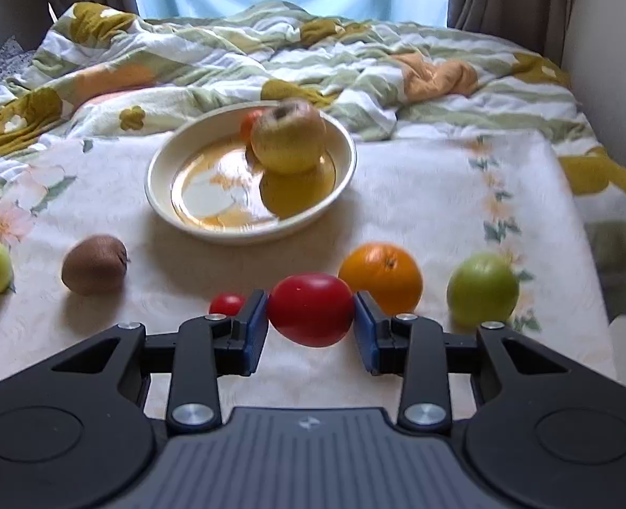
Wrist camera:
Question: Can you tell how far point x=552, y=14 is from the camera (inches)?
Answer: 38.2

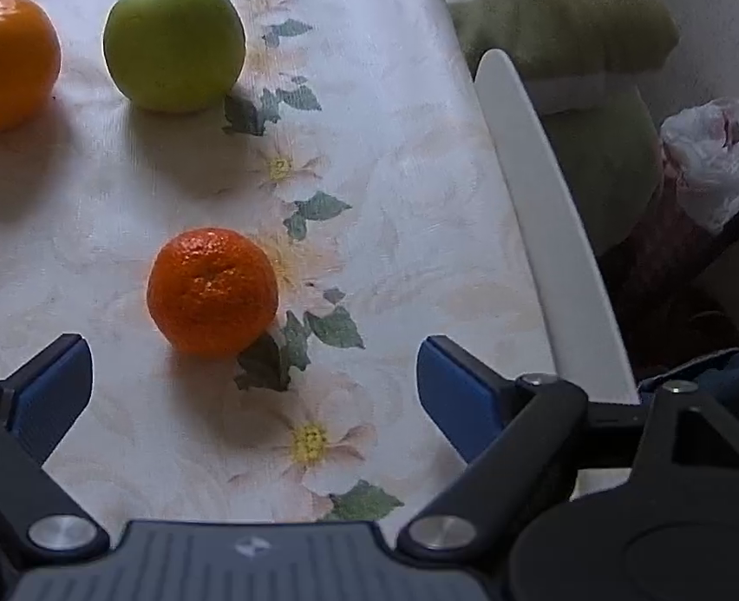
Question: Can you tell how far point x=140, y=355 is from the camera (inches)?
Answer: 7.0

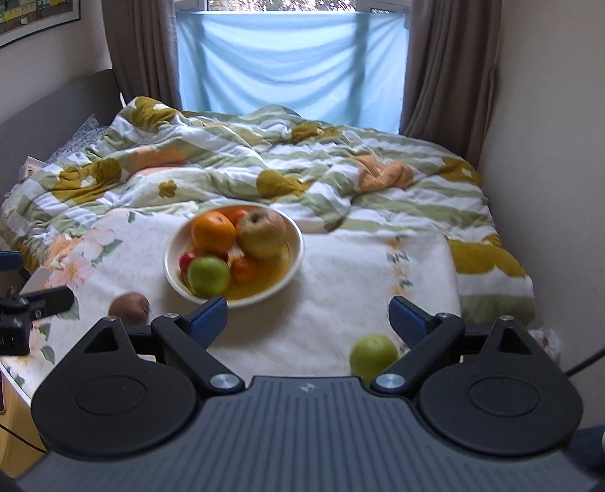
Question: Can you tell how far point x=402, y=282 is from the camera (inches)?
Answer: 14.7

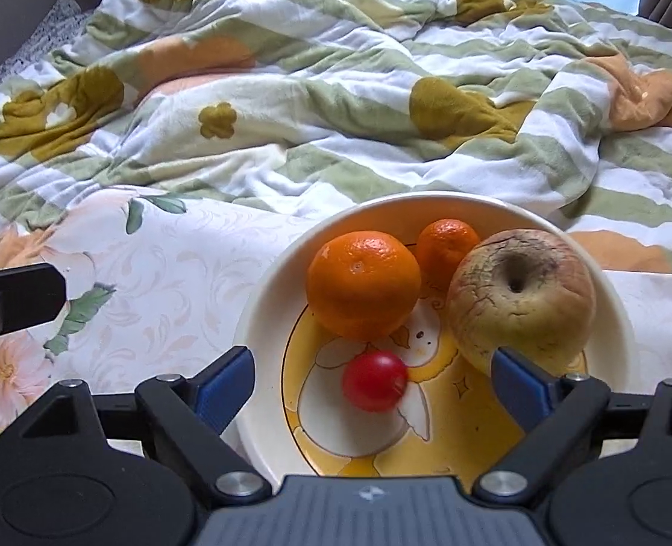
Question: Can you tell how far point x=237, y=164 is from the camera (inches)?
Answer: 24.5

